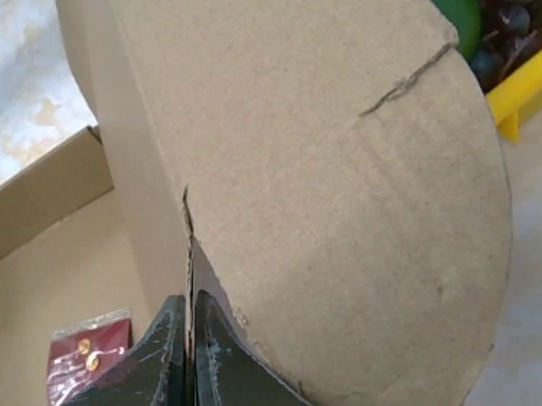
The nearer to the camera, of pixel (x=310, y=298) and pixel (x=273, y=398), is pixel (x=273, y=398).
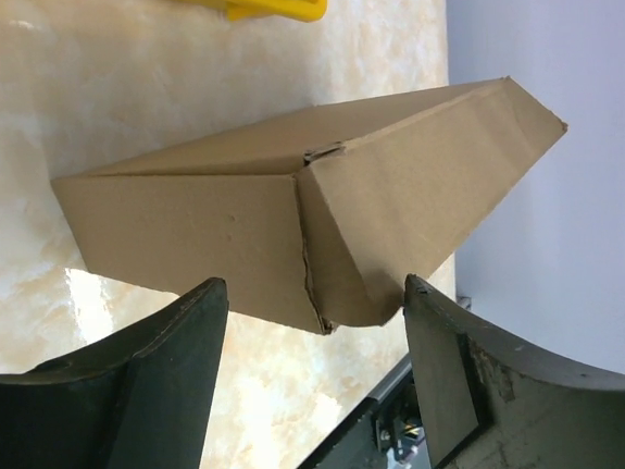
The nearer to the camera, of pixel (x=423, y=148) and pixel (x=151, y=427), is pixel (x=151, y=427).
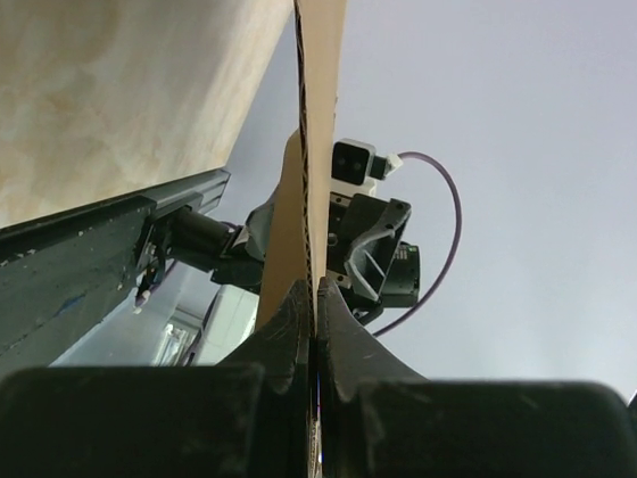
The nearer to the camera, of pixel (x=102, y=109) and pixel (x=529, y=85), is pixel (x=102, y=109).
